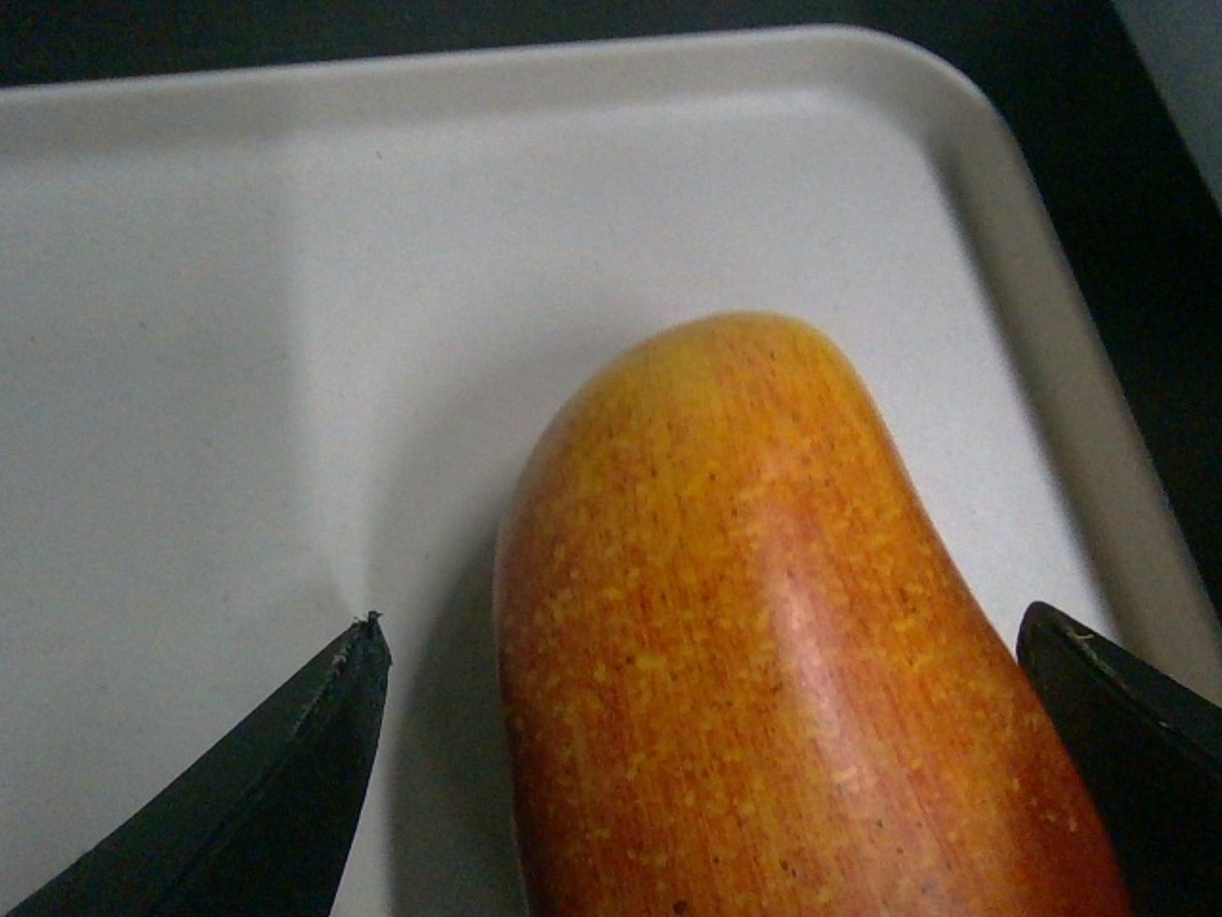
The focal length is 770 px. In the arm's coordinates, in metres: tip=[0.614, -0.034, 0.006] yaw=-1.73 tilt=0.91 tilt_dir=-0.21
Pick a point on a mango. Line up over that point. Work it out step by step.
Mango: at (764, 633)
Where the gripper would land: (696, 648)
Error right in the image ≈ 0.002 m
Error up in the image ≈ -0.004 m
Image right, in the arm's axes = (cos(yaw), sin(yaw)) = (cos(-1.73), sin(-1.73)) = (-0.159, -0.987)
Image up, in the arm's axes = (-sin(yaw), cos(yaw)) = (0.987, -0.159)
Move = error right × image right + error up × image up = 0.002 × (-0.159, -0.987) + (-0.004) × (0.987, -0.159) = (-0.004, -0.001) m
Goal = tip + move = (0.614, -0.034) + (-0.004, -0.001) = (0.610, -0.035) m
Length of the move = √((-0.004)² + (-0.001)²) = 0.004 m
Already lined up (within 0.02 m)? 0.004 < 0.02, so yes
